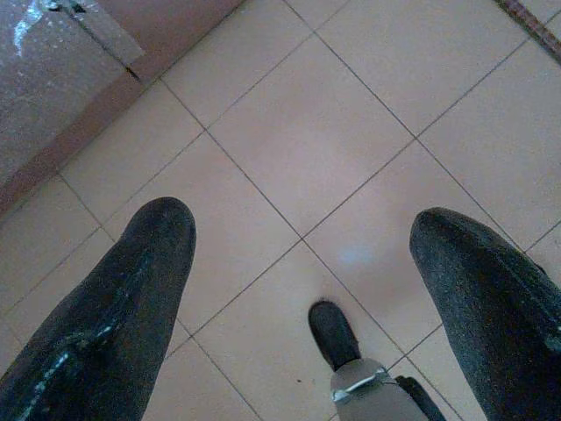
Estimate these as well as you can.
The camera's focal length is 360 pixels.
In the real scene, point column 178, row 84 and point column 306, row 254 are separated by 42.7 centimeters, point to point.
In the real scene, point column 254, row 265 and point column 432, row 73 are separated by 49.7 centimeters, point to point.
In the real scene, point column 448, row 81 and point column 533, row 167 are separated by 21.9 centimeters, point to point.
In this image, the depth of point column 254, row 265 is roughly 69.9 centimeters.
